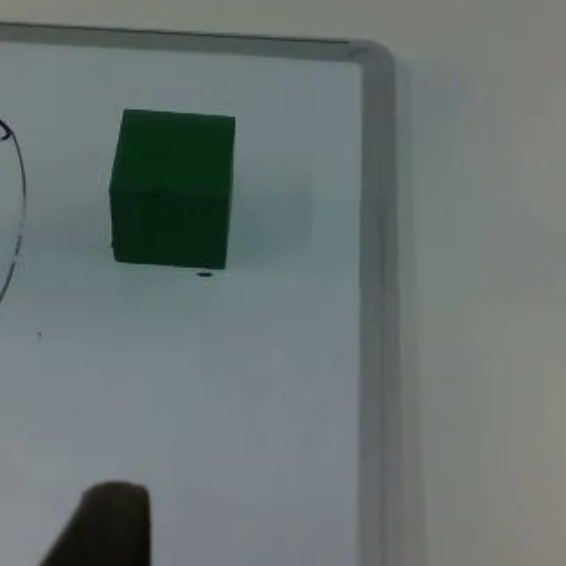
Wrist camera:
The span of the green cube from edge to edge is 5 cm.
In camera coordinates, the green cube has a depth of 45 cm.
